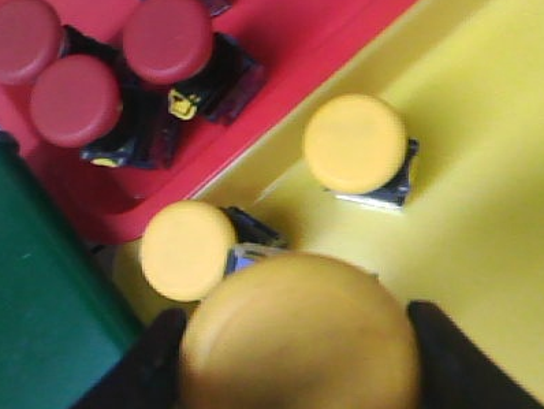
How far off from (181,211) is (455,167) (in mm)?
134

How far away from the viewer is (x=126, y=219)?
1.028ft

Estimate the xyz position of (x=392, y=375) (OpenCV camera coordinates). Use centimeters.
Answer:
(1.8, 2.5, 9.9)

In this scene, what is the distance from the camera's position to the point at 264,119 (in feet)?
0.996

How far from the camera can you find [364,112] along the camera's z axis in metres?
0.248

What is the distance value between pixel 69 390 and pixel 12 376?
0.084 ft

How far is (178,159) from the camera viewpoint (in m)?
0.341

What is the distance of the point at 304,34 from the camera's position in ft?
1.099

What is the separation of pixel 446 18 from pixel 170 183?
0.496ft

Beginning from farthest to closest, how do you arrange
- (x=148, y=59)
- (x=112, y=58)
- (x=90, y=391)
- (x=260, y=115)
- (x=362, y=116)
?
1. (x=112, y=58)
2. (x=260, y=115)
3. (x=148, y=59)
4. (x=362, y=116)
5. (x=90, y=391)

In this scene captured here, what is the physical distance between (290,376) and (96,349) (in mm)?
188

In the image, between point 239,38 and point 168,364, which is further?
point 239,38

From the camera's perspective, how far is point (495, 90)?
31.2 centimetres

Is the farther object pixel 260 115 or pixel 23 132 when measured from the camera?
pixel 23 132

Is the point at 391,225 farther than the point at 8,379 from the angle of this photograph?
Yes

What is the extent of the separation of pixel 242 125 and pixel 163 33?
5.8cm

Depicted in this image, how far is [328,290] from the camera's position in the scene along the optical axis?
0.332 ft

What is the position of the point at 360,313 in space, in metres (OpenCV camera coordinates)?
(0.013, 0.016, 0.100)

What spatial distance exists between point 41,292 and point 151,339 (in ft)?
0.638

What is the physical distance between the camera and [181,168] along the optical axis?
1.115ft

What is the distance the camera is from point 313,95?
30.3 cm

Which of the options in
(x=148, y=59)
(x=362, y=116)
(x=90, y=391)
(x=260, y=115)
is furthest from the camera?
(x=260, y=115)

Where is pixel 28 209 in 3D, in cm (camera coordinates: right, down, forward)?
(-10.2, 0.2, 28.8)
